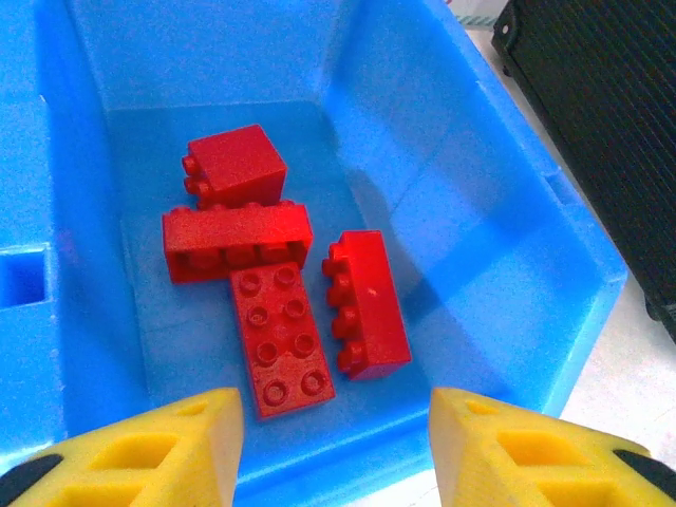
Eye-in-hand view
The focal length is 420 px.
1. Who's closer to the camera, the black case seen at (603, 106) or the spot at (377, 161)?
It looks like the spot at (377, 161) is nearer.
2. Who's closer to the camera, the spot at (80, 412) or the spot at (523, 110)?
It looks like the spot at (80, 412) is nearer.
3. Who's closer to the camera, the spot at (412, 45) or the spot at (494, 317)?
It looks like the spot at (494, 317) is nearer.
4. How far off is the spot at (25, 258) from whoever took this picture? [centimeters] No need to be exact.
Close to 8 cm.
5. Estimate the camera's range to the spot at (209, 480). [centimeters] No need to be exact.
Close to 7 cm.
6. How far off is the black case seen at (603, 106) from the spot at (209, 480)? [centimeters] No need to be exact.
Straight line: 31 cm.
